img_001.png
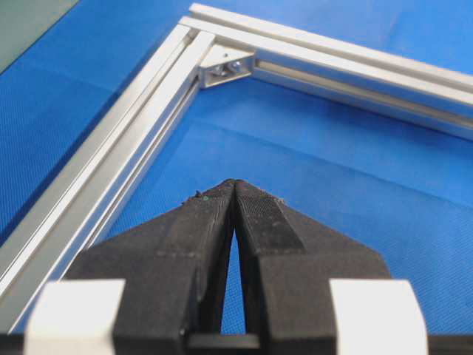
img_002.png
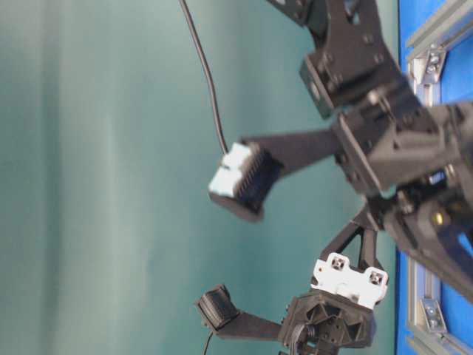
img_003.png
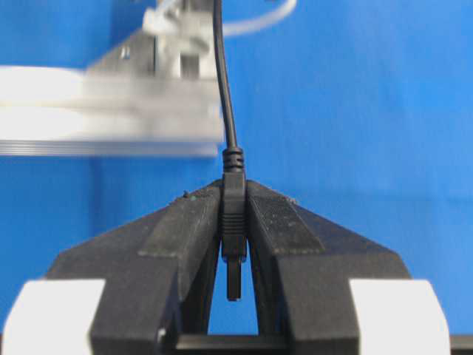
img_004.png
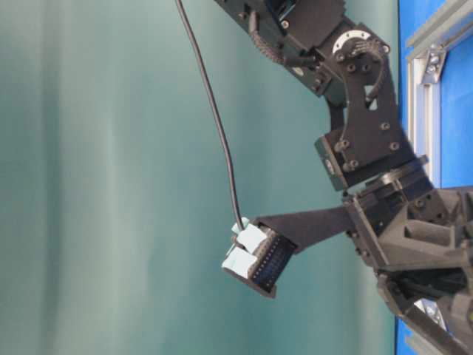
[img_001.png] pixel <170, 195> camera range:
26.5 centimeters
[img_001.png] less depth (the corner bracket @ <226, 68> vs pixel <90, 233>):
Pixel <90, 233>
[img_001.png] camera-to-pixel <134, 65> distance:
33.5 centimeters
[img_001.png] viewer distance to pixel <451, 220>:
26.3 centimeters
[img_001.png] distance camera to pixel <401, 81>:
29.4 centimeters
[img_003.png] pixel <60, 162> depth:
21.0 centimeters
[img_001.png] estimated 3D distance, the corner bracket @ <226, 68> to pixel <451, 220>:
16.8 centimeters
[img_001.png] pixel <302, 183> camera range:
27.4 centimeters
